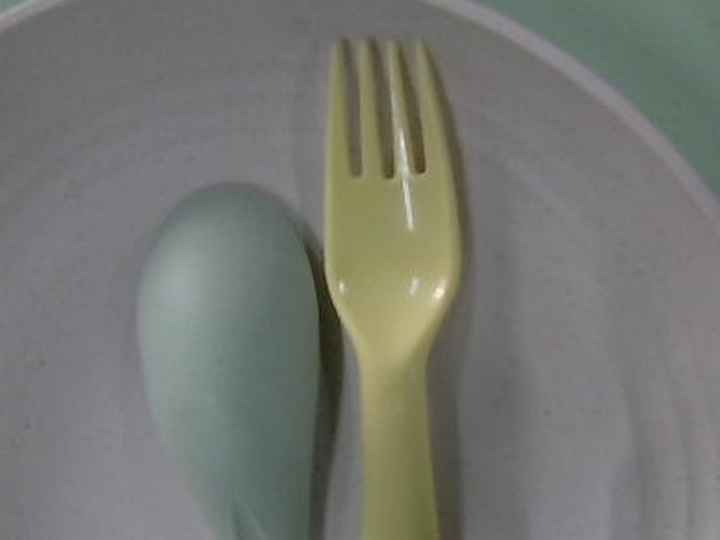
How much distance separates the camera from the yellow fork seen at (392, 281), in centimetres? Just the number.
15.9
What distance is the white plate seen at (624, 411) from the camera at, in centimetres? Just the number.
15.7
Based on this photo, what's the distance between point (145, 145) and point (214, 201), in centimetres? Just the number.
1.7
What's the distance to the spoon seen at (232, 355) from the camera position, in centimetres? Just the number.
15.8
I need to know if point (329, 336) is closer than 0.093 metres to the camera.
no
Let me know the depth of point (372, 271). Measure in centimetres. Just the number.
16.0
